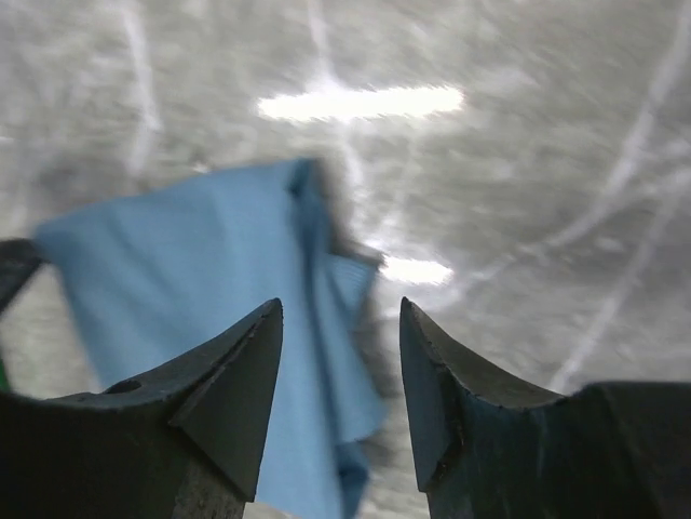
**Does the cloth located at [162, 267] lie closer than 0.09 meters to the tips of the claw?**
no

